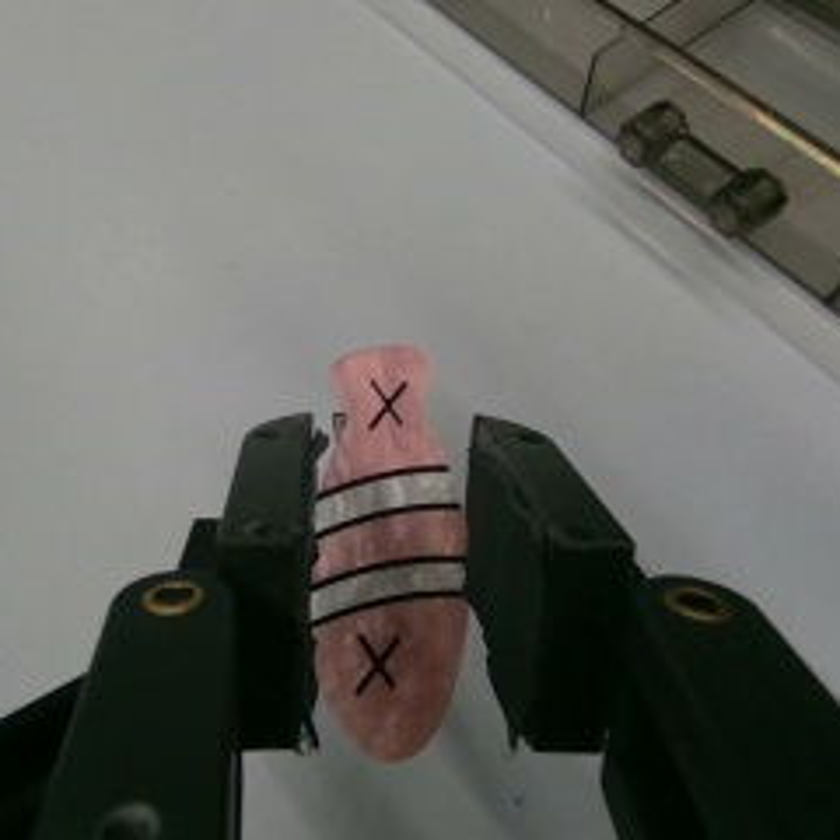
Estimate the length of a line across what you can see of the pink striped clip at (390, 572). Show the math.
Actual size ≈ 5.2 cm
Edge pixels: (390, 348), (390, 761)
Size in pixels = 761 - 348 = 413 px
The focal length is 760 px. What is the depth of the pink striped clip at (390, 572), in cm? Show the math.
Depth = focal length * actual size / size in pixels = 760 * 5.2 / 413 = 9.6 cm
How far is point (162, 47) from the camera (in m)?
0.211
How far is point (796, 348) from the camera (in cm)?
15.3
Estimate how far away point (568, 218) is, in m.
0.172
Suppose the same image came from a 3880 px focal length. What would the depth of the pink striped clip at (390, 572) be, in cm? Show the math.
Depth = focal length * actual size / size in pixels = 3880 * 5.2 / 413 = 48.9 cm
